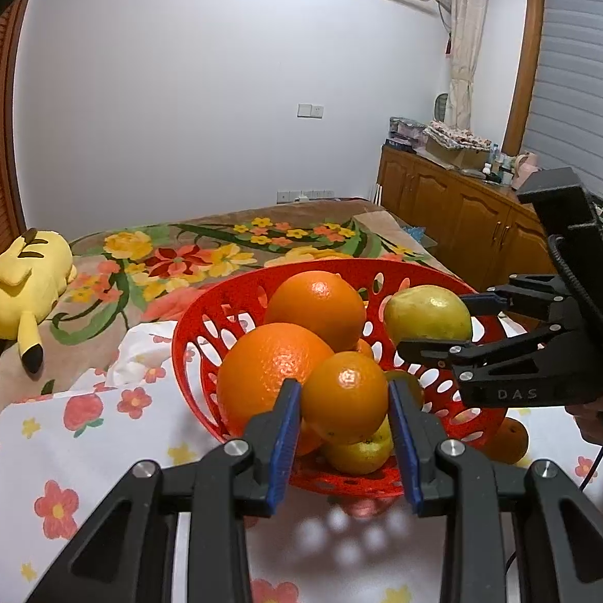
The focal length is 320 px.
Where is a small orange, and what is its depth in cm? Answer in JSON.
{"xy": [317, 301], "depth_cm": 23.8}
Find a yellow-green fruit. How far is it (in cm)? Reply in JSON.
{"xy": [426, 311], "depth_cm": 21.3}
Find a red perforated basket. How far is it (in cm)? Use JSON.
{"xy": [234, 304], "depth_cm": 25.7}
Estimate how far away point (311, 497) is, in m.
0.204
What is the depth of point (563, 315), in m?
0.158
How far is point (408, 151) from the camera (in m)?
1.927
